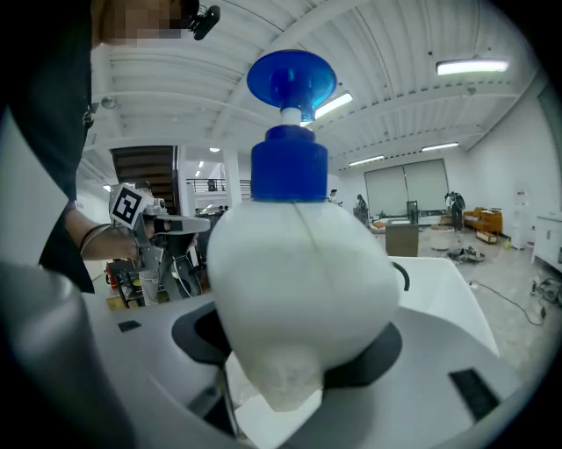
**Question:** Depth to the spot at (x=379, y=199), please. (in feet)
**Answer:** 16.1ft

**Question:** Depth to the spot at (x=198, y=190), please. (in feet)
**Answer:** 23.8ft

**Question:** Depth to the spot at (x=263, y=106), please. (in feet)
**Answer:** 5.6ft

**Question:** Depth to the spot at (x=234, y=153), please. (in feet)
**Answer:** 7.8ft

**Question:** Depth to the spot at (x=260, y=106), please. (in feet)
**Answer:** 5.5ft

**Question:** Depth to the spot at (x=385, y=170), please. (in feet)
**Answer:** 14.7ft

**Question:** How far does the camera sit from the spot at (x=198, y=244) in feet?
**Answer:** 7.3ft

